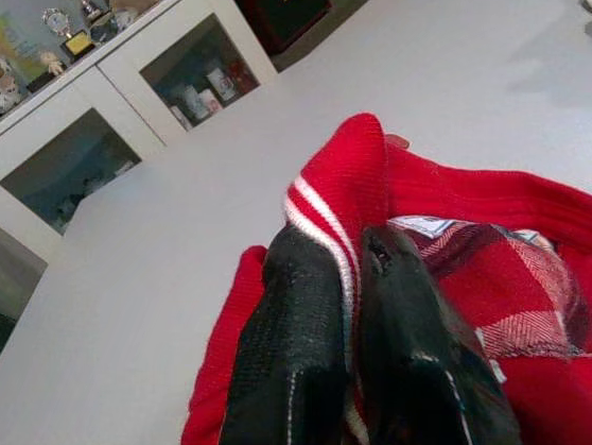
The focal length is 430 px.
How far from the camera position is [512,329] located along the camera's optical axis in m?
0.083

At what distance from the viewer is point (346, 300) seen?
7.1 centimetres

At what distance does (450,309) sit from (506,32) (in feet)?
1.618

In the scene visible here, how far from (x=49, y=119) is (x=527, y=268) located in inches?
42.01

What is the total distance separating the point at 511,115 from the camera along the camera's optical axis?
1.153 ft

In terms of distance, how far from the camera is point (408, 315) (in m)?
0.063

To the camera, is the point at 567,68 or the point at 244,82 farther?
the point at 244,82

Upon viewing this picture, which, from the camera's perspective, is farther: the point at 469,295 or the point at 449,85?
the point at 449,85

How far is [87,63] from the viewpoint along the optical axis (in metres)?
0.958

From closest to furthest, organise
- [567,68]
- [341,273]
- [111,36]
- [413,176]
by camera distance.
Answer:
[341,273], [413,176], [567,68], [111,36]

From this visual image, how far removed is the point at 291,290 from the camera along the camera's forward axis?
65mm

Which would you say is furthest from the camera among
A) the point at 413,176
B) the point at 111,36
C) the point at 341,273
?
the point at 111,36

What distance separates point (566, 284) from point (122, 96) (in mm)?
1081

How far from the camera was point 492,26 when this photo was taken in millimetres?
483

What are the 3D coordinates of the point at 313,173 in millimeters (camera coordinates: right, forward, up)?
(4, 89, 10)

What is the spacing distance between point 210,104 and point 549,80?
0.996 metres

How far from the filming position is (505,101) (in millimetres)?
371

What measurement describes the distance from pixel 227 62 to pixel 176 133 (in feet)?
0.907

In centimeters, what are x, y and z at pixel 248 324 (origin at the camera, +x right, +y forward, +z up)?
(-0.7, 6.7, -1.6)

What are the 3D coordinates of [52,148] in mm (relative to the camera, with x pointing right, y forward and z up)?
(-553, 976, 169)

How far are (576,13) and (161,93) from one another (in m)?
0.932

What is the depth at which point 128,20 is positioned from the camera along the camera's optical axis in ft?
3.305
